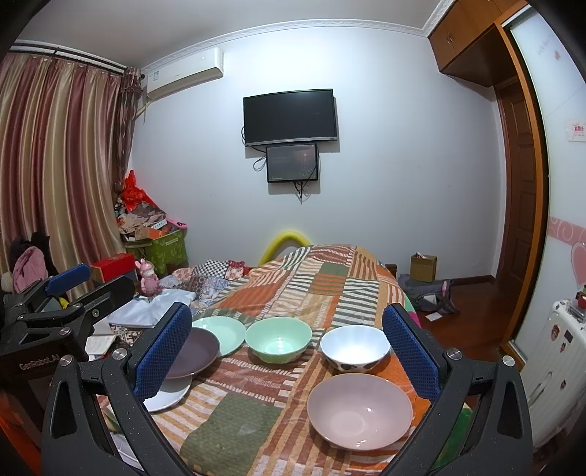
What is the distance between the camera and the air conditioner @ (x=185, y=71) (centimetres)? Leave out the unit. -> 146.6
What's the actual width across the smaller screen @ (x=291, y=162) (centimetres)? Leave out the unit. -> 38.3
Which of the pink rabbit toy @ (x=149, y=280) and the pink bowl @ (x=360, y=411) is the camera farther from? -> pink rabbit toy
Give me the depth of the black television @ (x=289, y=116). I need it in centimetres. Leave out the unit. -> 153.9
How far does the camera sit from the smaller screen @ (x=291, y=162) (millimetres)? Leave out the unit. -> 1625
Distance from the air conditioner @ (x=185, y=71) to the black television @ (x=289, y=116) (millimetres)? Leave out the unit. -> 1123
